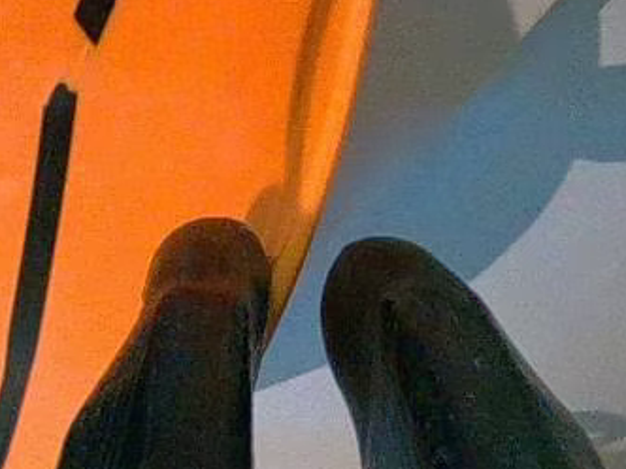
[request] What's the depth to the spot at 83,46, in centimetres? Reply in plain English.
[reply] The spot at 83,46 appears at a camera distance of 18.1 centimetres.
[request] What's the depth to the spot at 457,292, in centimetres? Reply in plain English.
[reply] The spot at 457,292 appears at a camera distance of 8.1 centimetres.
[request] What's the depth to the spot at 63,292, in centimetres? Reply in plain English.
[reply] The spot at 63,292 appears at a camera distance of 17.2 centimetres.
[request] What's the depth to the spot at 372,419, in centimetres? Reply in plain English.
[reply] The spot at 372,419 appears at a camera distance of 8.3 centimetres.
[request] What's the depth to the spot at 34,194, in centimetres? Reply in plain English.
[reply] The spot at 34,194 appears at a camera distance of 18.8 centimetres.
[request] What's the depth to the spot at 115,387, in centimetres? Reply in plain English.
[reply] The spot at 115,387 appears at a camera distance of 6.9 centimetres.
